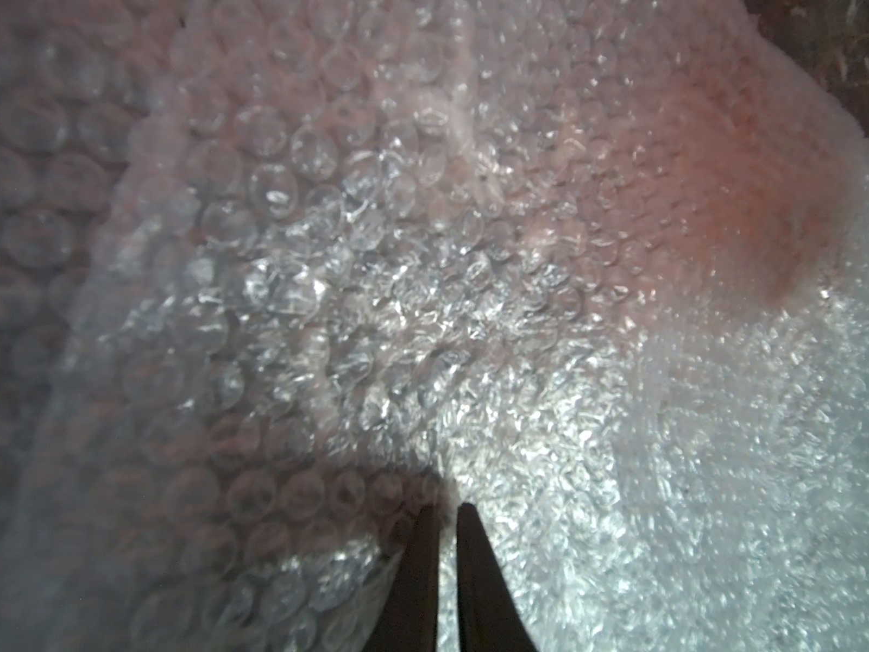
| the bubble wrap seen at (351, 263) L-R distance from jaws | left 0.9 inches |
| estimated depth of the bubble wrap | 3.5 inches |
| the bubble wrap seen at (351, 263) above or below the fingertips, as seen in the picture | above |
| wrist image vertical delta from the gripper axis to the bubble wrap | up 2.3 inches |
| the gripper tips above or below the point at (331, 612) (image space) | above |
